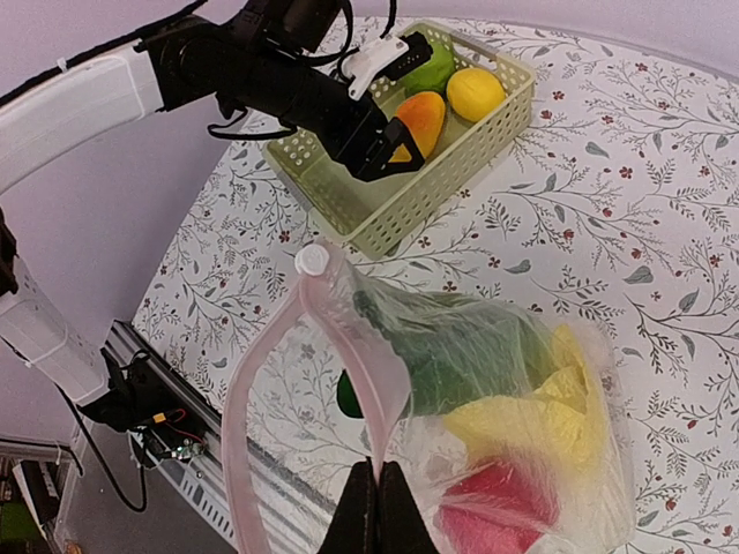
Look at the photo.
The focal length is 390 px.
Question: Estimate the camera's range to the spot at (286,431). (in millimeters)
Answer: Its depth is about 426 millimeters.

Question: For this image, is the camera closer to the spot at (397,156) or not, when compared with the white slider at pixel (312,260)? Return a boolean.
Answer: False

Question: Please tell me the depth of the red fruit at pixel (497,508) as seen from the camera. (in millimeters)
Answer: About 205 millimeters from the camera.

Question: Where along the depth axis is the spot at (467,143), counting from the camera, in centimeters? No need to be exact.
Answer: 39 centimeters from the camera.

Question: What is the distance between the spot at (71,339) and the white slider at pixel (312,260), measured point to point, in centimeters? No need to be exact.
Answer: My estimate is 32 centimeters.

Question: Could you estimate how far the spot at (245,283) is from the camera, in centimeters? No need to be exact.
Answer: About 52 centimeters.

